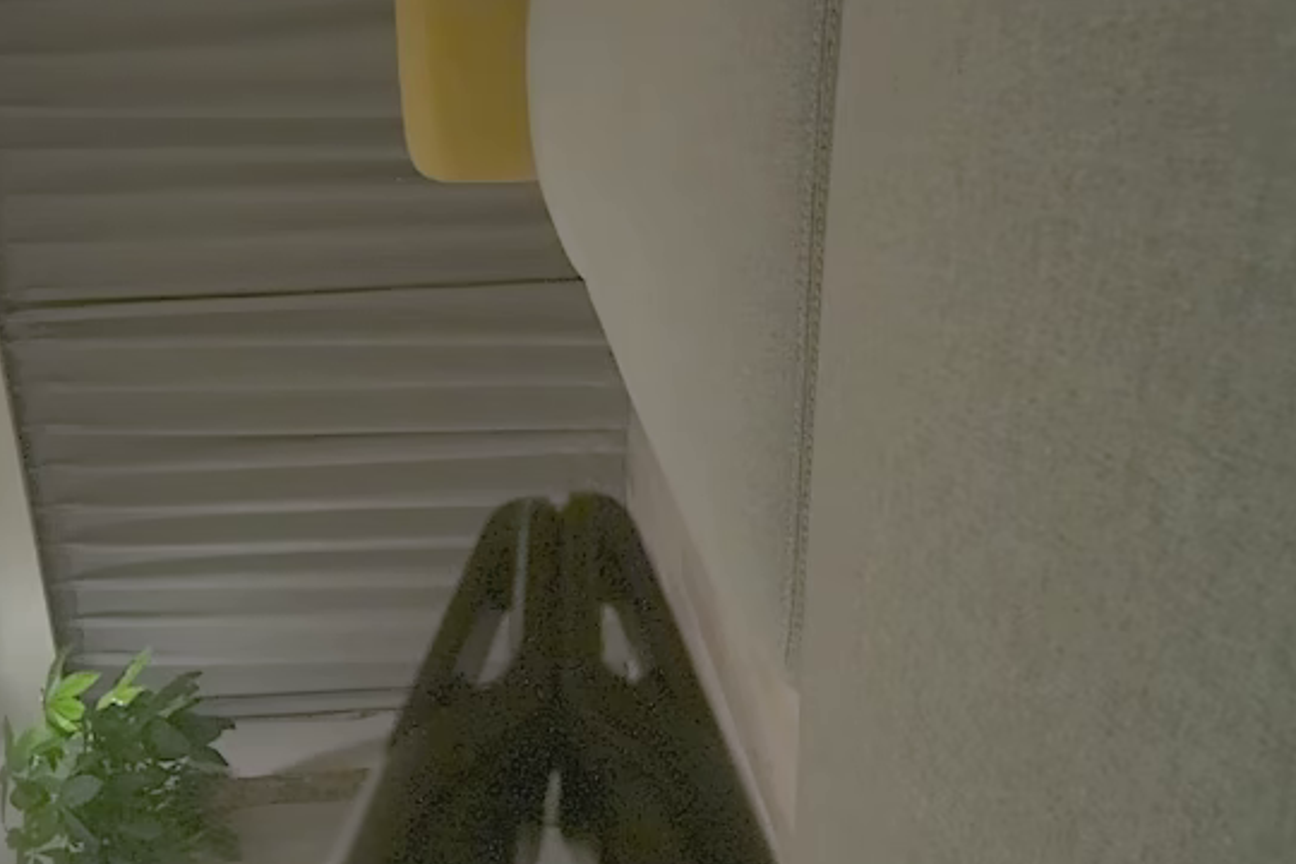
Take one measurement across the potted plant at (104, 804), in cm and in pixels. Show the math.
Real size ≈ 65.8 cm
Edge pixels: (5, 811), (235, 796)
Size in the image = sqrt((235 - 5)^2 + (811 - 796)^2) = 230 px
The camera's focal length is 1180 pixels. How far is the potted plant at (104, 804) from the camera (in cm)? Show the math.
Distance = focal length * real size / size in the image = 1180 * 65.8 / 230 = 337.6 cm
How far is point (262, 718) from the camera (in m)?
4.360
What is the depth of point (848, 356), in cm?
36.7
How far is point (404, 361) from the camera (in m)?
3.915
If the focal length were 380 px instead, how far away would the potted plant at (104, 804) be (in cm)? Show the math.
Distance = focal length * real size / size in the image = 380 * 65.8 / 230 = 108.7 cm
